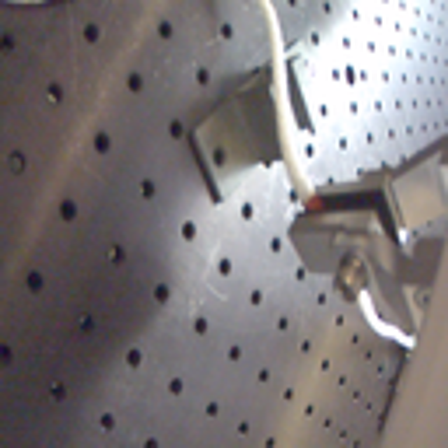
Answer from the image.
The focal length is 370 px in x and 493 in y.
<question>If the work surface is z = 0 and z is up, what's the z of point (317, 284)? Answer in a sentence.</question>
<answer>Relative to the work surface, the height of point (317, 284) is 0.0 centimetres.</answer>
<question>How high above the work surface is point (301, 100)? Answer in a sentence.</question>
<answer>Measured up from the work surface, point (301, 100) is at 2.6 centimetres.</answer>
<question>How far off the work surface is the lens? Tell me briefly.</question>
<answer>The lens's height over the work surface is 14.8 centimetres.</answer>
